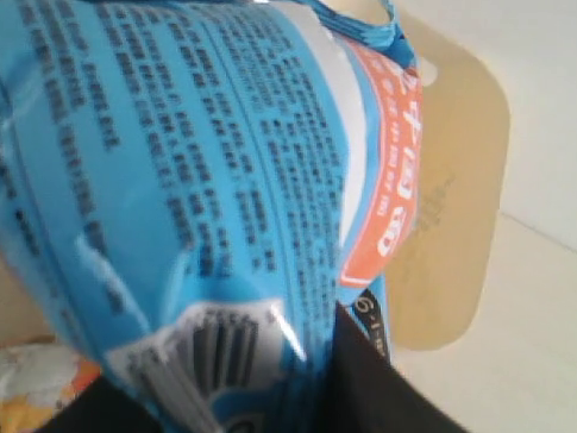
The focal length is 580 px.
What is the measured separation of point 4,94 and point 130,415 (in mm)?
43

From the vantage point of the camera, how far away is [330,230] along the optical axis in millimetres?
86

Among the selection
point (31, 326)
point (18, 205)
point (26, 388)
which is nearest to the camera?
point (18, 205)

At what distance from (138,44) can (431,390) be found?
460 millimetres

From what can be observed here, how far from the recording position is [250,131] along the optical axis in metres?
0.079

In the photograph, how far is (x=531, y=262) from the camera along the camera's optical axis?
58.3cm

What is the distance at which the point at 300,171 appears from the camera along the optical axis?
8.2cm

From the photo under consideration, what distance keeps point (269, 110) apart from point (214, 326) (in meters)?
0.031

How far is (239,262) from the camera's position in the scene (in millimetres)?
73

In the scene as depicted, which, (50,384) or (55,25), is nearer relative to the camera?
(55,25)

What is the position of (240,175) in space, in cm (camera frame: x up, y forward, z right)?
(0.5, 7.6, -0.6)

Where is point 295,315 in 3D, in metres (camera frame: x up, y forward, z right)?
(-0.013, 0.079, 0.001)

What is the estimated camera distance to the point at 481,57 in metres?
0.455

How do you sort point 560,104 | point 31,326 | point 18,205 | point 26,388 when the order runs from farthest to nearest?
point 560,104
point 31,326
point 26,388
point 18,205

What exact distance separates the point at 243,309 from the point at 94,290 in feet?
0.060

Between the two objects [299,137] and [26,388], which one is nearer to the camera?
[299,137]

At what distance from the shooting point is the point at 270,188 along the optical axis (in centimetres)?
7.8

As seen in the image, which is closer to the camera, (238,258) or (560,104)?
(238,258)

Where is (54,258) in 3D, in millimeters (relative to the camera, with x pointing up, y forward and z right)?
(-5, 65, -26)

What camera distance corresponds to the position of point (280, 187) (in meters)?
0.079

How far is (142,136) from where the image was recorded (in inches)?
2.76

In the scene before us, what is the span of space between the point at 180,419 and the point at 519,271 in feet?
1.802
